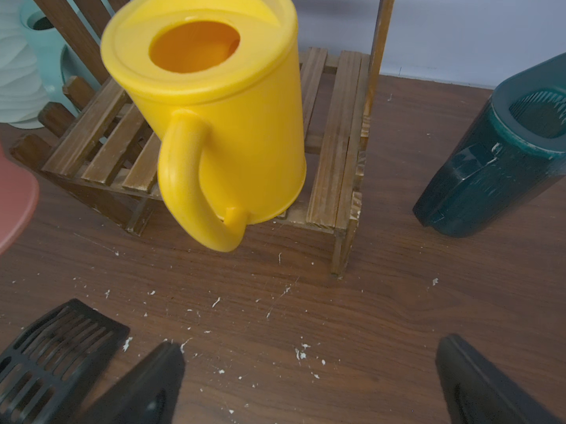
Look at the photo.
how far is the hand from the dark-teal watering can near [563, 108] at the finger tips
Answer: Around 295 millimeters.
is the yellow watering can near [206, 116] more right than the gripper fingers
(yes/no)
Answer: No.
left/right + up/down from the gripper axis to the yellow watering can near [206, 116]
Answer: Left: 44 millimeters, then up: 67 millimeters.
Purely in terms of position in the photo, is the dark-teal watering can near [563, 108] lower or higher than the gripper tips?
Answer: Higher.
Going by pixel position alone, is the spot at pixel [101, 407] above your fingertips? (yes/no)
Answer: No.
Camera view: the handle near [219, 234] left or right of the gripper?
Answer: Left.
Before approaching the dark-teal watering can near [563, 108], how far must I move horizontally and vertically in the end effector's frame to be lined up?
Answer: Right: 226 millimeters, then up: 54 millimeters.
